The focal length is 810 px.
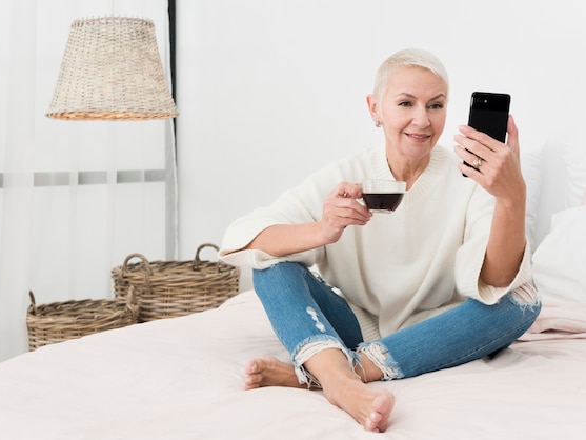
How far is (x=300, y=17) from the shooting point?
3.50 metres

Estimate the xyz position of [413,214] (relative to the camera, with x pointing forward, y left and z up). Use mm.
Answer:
(1938, -288, 14)

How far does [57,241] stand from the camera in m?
3.22

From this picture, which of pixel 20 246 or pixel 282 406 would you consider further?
pixel 20 246

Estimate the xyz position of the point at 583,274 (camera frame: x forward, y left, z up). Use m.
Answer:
(2.28, -0.81, -0.15)

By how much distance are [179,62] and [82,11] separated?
0.73 meters

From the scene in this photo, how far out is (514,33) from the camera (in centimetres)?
290

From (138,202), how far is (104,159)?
0.31m

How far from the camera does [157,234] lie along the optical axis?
388 centimetres

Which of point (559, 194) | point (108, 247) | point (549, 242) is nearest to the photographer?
point (549, 242)

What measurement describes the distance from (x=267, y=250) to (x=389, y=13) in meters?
1.75

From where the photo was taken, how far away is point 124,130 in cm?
361

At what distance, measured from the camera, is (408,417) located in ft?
4.51

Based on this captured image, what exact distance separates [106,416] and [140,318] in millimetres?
1723

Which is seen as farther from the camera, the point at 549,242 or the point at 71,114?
the point at 71,114

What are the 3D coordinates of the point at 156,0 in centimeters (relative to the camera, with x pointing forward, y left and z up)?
(373, 63, 101)

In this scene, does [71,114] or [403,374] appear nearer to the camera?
[403,374]

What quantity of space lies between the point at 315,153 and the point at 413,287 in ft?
5.51

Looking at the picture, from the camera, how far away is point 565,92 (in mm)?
2807

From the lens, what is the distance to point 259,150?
146 inches

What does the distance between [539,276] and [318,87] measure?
1.43 metres

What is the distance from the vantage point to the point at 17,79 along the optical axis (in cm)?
299

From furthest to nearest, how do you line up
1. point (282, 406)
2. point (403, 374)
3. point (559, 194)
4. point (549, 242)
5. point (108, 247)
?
point (108, 247) > point (559, 194) > point (549, 242) > point (403, 374) > point (282, 406)
